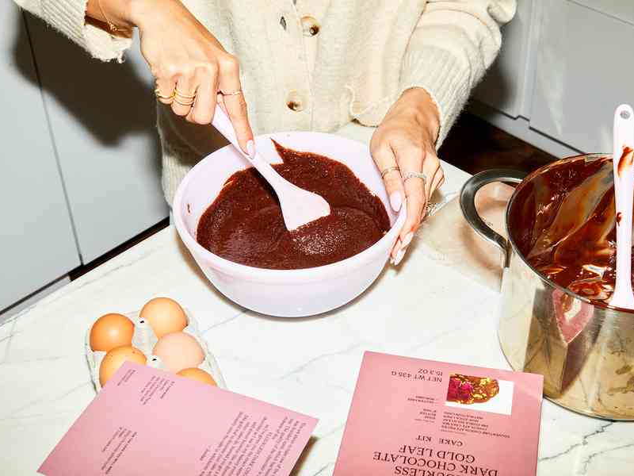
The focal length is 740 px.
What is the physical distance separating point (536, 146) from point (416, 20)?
166cm

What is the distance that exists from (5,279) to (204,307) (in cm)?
121

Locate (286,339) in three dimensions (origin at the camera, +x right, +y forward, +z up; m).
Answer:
(-0.04, 0.92, -0.13)

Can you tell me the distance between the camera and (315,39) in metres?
1.20

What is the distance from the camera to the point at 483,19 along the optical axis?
3.81 feet

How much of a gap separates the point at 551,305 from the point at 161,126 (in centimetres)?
76

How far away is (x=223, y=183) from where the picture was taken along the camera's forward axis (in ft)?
3.26

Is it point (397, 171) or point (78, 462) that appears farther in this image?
point (397, 171)

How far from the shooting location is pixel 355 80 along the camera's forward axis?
1.26 metres

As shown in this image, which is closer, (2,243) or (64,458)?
(64,458)

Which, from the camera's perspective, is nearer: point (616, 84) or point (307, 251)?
point (307, 251)

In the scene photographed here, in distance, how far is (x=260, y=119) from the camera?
123cm

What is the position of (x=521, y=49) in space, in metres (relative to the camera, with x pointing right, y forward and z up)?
(0.69, 2.48, 0.63)

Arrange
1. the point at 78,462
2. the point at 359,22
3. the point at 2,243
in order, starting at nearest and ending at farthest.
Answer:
the point at 78,462
the point at 359,22
the point at 2,243

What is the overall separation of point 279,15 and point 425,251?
16.5 inches

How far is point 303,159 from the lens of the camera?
3.38 feet

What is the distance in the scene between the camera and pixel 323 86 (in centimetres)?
122

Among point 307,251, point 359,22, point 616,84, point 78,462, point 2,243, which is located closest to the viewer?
point 78,462

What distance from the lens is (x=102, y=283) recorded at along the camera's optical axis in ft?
3.30

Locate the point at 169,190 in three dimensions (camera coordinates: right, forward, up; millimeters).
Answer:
(-258, 1298, 84)

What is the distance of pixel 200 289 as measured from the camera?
0.99m

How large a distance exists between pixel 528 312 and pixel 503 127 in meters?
2.14

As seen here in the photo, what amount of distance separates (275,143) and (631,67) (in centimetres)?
161
